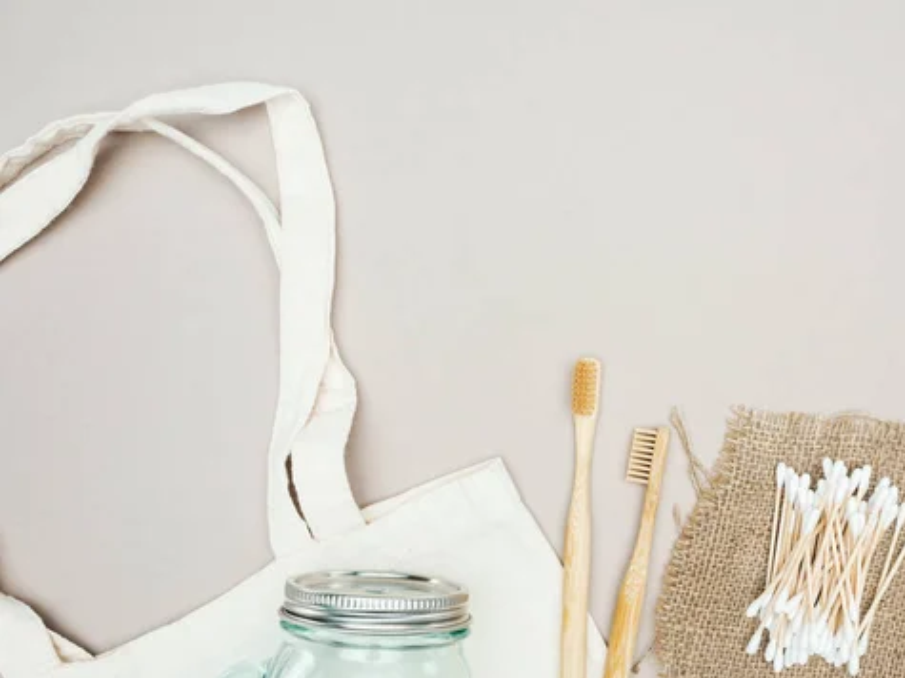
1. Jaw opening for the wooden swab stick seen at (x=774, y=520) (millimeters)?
Best guess: 4 mm.
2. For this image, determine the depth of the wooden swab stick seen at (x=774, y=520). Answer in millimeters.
That's 767 mm.
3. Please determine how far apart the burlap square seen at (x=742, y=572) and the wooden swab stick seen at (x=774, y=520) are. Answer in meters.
They're about 0.027 m apart.
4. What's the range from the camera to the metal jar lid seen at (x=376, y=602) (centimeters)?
I'd say 68.0 cm.
